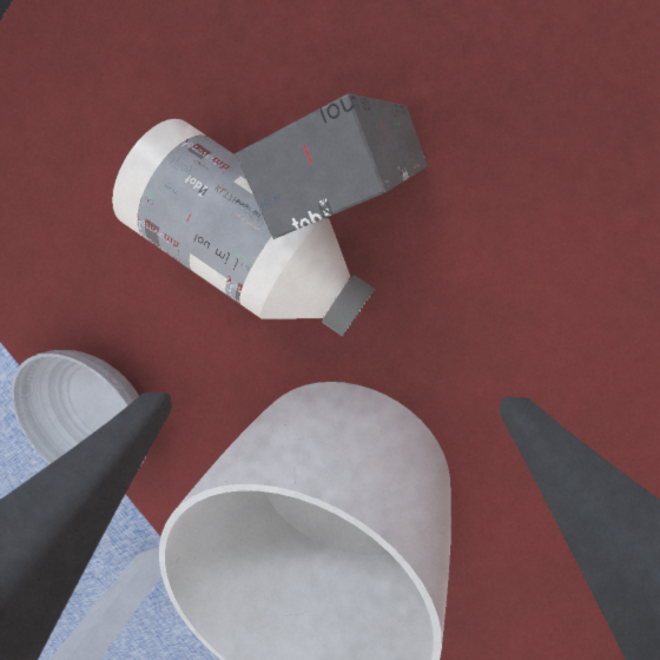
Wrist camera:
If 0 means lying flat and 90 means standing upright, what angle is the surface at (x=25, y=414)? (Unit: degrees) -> Around 79 deg
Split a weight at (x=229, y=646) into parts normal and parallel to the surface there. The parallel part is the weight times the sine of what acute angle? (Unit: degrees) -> Around 90 deg
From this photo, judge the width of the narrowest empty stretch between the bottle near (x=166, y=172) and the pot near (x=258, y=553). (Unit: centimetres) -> Around 4.5 centimeters
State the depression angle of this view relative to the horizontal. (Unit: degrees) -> Around 61 deg
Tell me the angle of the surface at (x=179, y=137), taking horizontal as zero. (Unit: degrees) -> Around 68 deg
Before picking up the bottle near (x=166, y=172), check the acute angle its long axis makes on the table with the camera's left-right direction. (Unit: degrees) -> Around 30 deg
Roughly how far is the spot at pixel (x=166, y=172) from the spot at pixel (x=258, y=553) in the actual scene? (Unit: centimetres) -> Around 25.1 centimeters
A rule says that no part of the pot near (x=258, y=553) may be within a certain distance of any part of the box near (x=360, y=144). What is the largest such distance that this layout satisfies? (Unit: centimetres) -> Around 11.0 centimeters
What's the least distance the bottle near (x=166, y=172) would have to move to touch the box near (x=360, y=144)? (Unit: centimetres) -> Around 0.9 centimeters
